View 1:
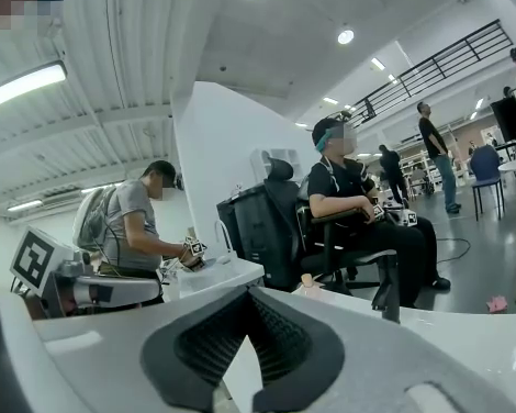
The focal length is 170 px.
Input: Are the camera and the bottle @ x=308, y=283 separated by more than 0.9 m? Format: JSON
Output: {"result": false}
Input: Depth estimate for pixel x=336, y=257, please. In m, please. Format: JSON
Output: {"result_m": 0.83}
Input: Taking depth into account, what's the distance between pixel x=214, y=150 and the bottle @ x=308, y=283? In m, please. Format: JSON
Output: {"result_m": 2.40}
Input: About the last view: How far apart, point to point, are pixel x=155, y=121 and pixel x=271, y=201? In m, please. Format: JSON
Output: {"result_m": 2.24}
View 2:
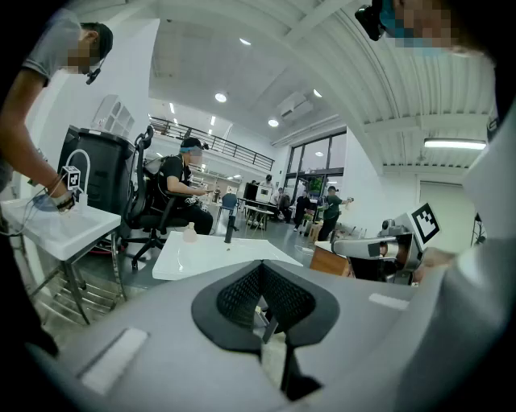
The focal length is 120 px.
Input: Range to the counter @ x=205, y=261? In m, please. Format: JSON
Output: {"result_m": 0.48}
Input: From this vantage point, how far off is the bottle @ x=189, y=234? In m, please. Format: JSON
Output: {"result_m": 0.60}
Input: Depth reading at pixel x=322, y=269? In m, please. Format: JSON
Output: {"result_m": 1.16}
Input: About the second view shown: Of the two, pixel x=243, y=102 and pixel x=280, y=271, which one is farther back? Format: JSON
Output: {"result": "pixel x=243, y=102"}
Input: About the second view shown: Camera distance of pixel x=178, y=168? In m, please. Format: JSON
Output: {"result_m": 0.92}
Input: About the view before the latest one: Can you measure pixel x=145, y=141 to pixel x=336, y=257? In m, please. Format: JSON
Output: {"result_m": 3.27}
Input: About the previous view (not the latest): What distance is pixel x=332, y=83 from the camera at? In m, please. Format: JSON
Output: {"result_m": 4.76}
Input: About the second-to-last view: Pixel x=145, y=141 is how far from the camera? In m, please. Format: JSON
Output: {"result_m": 2.48}
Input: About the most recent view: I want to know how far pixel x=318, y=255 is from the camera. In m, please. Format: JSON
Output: {"result_m": 1.23}
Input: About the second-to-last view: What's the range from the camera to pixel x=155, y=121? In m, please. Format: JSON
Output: {"result_m": 2.12}
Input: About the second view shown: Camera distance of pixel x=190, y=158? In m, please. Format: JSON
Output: {"result_m": 1.05}
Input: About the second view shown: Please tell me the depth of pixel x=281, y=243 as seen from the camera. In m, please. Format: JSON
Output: {"result_m": 2.54}
